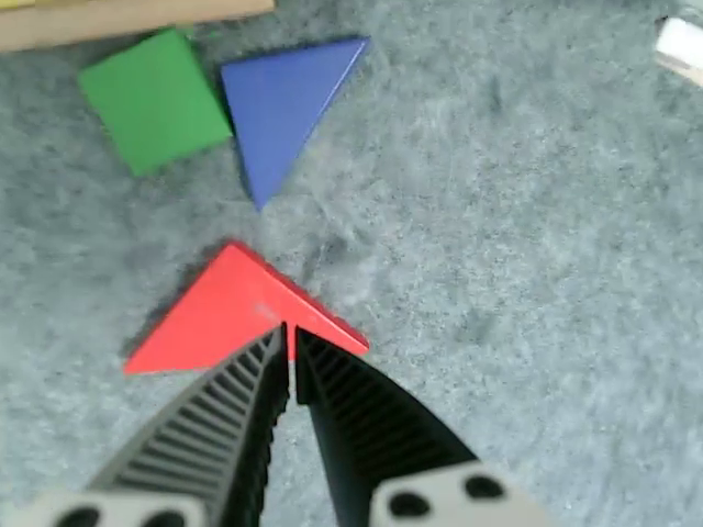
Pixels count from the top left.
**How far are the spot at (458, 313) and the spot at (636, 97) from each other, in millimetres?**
Approximately 99 mm

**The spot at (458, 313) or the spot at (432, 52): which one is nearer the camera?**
The spot at (432, 52)

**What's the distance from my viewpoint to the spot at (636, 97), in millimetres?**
Approximately 170 mm

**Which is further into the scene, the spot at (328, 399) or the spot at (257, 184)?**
The spot at (257, 184)

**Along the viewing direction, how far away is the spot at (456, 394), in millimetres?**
Approximately 218 mm

